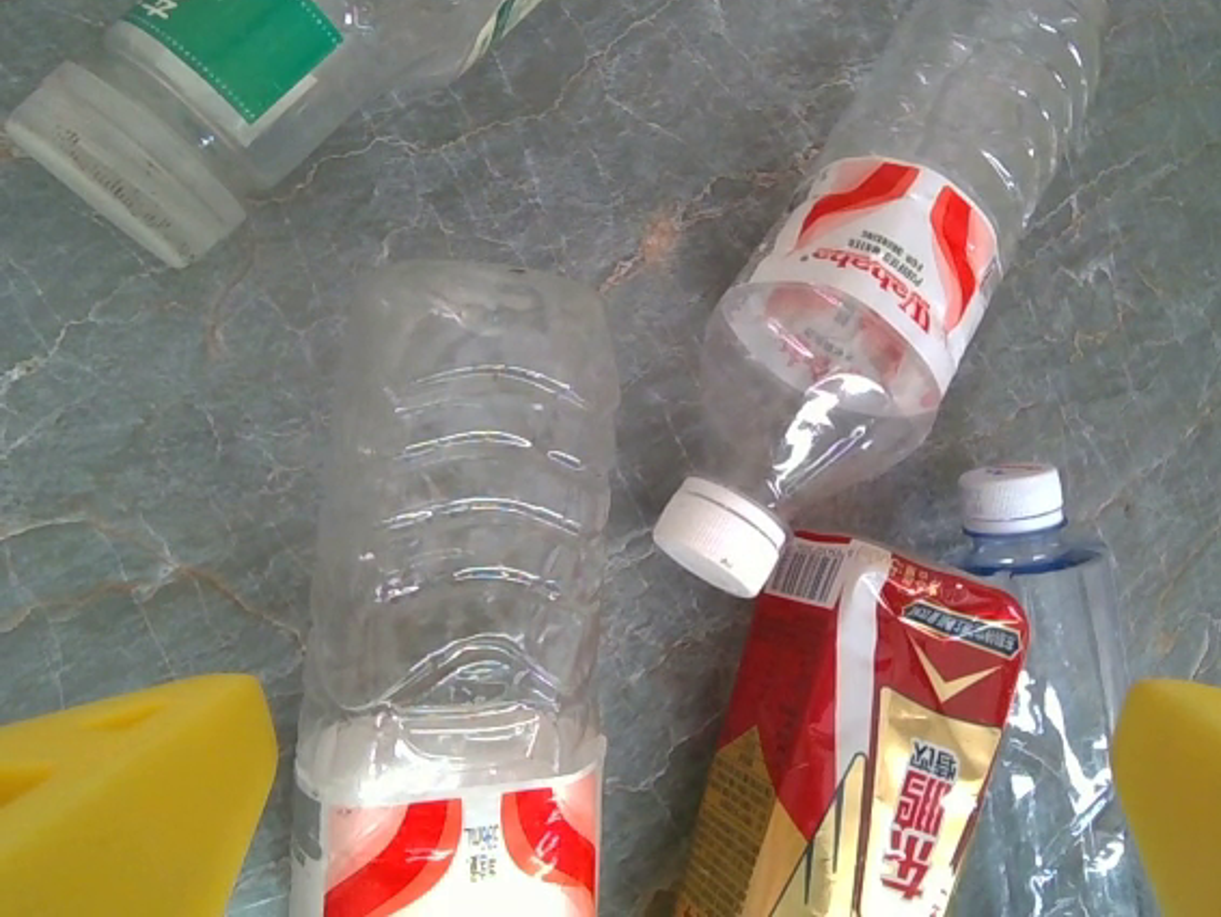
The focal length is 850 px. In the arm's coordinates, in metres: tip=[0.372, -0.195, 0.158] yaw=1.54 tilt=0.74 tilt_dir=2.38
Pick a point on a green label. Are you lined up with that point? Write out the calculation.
Green label: at (231, 16)
Going straight down, the gripper lands at: (472, 607)
Error right in the picture: about -0.045 m
Error up in the picture: about 0.116 m
Picture right, in the arm's axes = (cos(yaw), sin(yaw)) = (cos(1.54), sin(1.54)) = (0.031, 1.000)
Picture up, in the arm's axes = (-sin(yaw), cos(yaw)) = (-1.000, 0.031)
Move = error right * picture right + error up * picture up = -0.045 * (0.031, 1.000) + 0.116 * (-1.000, 0.031) = (-0.117, -0.041) m
New position = tip + move = (0.372, -0.195) + (-0.117, -0.041) = (0.255, -0.236) m
Length of the move = sqrt((-0.117)^2 + (-0.041)^2) = 0.124 m
Lined up (within 0.02 m)? 0.124 >= 0.02, so no
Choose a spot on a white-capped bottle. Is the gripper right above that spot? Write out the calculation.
White-capped bottle: at (842, 333)
Going straight down, the gripper lands at: (472, 607)
Error right in the picture: about 0.096 m
Error up in the picture: about 0.060 m
Picture right, in the arm's axes = (cos(yaw), sin(yaw)) = (cos(1.54), sin(1.54)) = (0.031, 1.000)
Picture up, in the arm's axes = (-sin(yaw), cos(yaw)) = (-1.000, 0.031)
Move = error right * picture right + error up * picture up = 0.096 * (0.031, 1.000) + 0.060 * (-1.000, 0.031) = (-0.057, 0.098) m
New position = tip + move = (0.372, -0.195) + (-0.057, 0.098) = (0.315, -0.097) m
Length of the move = sqrt((-0.057)^2 + 0.098^2) = 0.113 m
Lined up (within 0.02 m)? 0.113 >= 0.02, so no
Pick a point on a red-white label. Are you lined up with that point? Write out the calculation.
Red-white label: at (885, 231)
Going straight down, the gripper lands at: (472, 607)
Error right in the picture: about 0.106 m
Error up in the picture: about 0.087 m
Picture right, in the arm's axes = (cos(yaw), sin(yaw)) = (cos(1.54), sin(1.54)) = (0.031, 1.000)
Picture up, in the arm's axes = (-sin(yaw), cos(yaw)) = (-1.000, 0.031)
Move = error right * picture right + error up * picture up = 0.106 * (0.031, 1.000) + 0.087 * (-1.000, 0.031) = (-0.084, 0.109) m
New position = tip + move = (0.372, -0.195) + (-0.084, 0.109) = (0.288, -0.086) m
Length of the move = sqrt((-0.084)^2 + 0.109^2) = 0.138 m
Lined up (within 0.02 m)? 0.138 >= 0.02, so no
